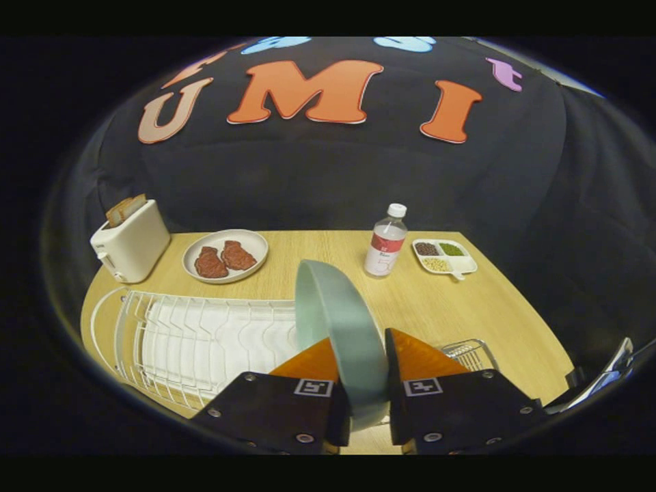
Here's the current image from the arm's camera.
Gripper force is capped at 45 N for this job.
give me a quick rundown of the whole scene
A gripper is working over a light wood table set against a black cloth backdrop with colorful letters on it. On the table there's a toaster, a dish of food, a clear bottle, a divided tray and a white wire rack.

So which is further, the pale green plate at 337,326 or the wooden table at 438,307? Answer in a sentence.
Between the pale green plate at 337,326 and the wooden table at 438,307, the more distant from the lens is the wooden table.

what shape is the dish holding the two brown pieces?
It's a round, shallow dish with a low rim.

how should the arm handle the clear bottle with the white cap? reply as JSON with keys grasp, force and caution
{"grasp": "around the body, from the side", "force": "light to moderate", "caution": "keep it upright and don't squeeze hard enough to dent it"}

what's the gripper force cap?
45 N

